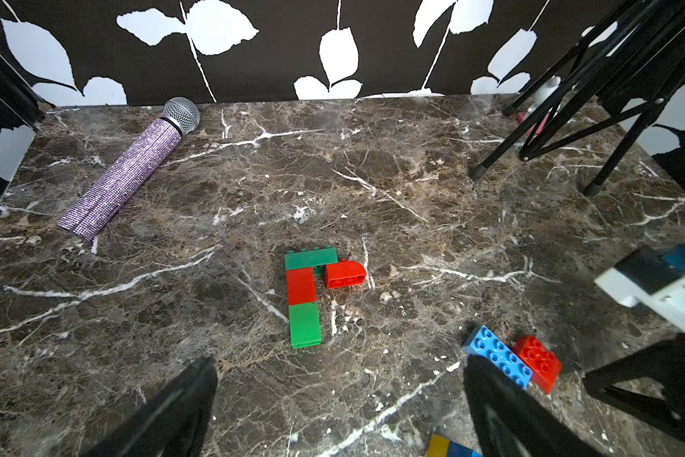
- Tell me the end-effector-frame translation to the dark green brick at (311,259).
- 30 mm to the left / 89 mm down / 194 mm forward
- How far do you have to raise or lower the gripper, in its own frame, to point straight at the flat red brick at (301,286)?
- 105 mm down
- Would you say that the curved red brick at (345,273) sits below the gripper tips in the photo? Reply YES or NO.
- NO
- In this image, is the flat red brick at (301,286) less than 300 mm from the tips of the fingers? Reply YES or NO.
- YES
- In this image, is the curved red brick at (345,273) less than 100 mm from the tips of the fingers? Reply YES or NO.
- NO
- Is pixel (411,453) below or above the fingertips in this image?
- below
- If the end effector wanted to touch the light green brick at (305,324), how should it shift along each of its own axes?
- 32 mm to the left / 127 mm down / 135 mm forward
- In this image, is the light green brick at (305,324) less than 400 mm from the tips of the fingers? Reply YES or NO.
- YES
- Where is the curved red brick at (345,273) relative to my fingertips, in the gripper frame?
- 11 mm to the right / 100 mm down / 183 mm forward
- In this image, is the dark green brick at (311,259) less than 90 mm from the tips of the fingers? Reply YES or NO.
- NO
